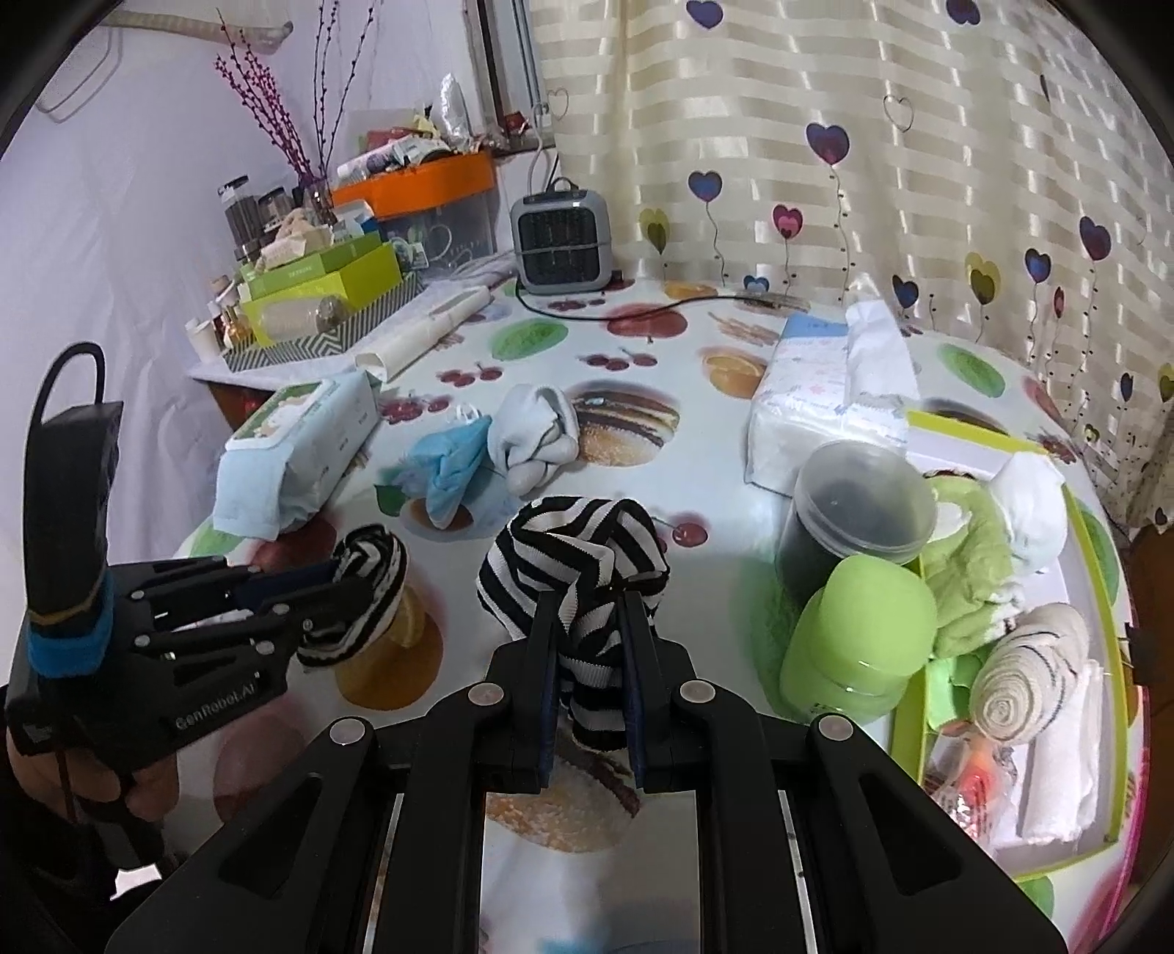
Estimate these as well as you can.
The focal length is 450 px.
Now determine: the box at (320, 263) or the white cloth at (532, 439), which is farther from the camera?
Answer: The box.
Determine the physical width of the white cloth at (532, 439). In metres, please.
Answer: About 0.06 m.
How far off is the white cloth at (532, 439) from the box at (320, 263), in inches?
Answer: About 21 in.
